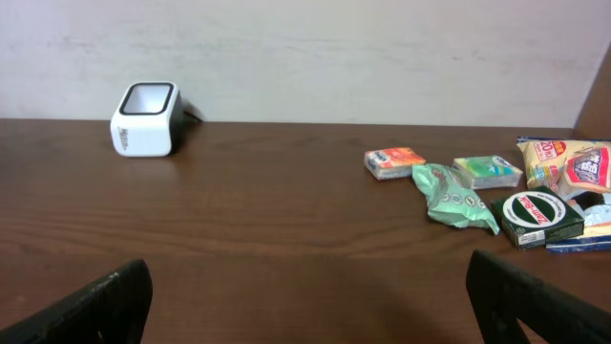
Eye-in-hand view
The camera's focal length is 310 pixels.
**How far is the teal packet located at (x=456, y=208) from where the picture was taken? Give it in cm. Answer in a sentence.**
The distance from the camera to the teal packet located at (x=456, y=208) is 34.8 cm.

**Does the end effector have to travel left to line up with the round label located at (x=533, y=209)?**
Nope

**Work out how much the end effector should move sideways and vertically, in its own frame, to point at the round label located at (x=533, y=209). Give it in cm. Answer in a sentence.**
To line the gripper up with the round label located at (x=533, y=209) in its own frame, it should move 25.7 cm to the right and 11.2 cm down.

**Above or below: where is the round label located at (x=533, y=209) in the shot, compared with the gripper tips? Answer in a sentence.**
In the shot, the round label located at (x=533, y=209) is above the gripper tips.

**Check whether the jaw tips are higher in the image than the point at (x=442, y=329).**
Yep.

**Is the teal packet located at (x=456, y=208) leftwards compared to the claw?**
Nope

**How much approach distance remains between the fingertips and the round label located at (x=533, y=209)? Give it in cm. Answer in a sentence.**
Only counting the approach direction, the round label located at (x=533, y=209) is forward of the fingertip plane by 22.5 cm.

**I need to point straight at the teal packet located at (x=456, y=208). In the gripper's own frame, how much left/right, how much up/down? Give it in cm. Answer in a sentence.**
To center the teal packet located at (x=456, y=208) on the tool axis, the gripper moves 17.2 cm to the right and 11.2 cm down.

